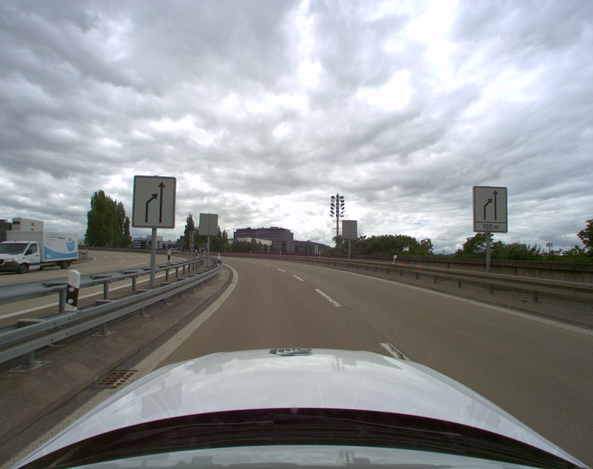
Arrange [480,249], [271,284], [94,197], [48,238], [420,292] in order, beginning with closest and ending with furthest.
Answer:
[420,292] < [271,284] < [48,238] < [480,249] < [94,197]

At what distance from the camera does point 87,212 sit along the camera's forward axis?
72454 mm

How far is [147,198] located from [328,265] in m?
16.4

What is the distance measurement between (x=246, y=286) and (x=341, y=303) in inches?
210

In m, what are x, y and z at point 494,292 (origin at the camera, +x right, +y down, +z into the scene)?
(6.03, 1.76, 8.14)

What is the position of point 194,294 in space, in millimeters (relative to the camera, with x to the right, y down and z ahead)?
(-3497, 2025, 8660)

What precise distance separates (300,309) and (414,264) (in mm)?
7350

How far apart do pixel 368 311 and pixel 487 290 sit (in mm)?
4732

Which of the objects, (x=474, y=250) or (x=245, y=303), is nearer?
(x=245, y=303)

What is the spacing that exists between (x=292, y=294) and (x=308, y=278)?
4.90 meters

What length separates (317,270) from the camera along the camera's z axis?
18.7 m

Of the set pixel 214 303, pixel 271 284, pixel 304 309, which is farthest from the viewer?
pixel 271 284

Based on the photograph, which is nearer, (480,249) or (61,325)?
(61,325)

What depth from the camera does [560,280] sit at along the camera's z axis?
7.30m

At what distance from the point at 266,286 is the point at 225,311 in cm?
454

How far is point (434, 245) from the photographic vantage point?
46109mm

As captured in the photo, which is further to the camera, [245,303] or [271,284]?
[271,284]

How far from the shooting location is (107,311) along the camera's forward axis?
4.08m

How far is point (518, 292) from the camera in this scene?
812 cm

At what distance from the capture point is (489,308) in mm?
6442

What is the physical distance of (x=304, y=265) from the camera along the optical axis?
25.0m

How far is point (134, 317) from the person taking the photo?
555cm

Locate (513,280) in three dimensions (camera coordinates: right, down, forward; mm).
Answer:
(5784, 1243, 7156)
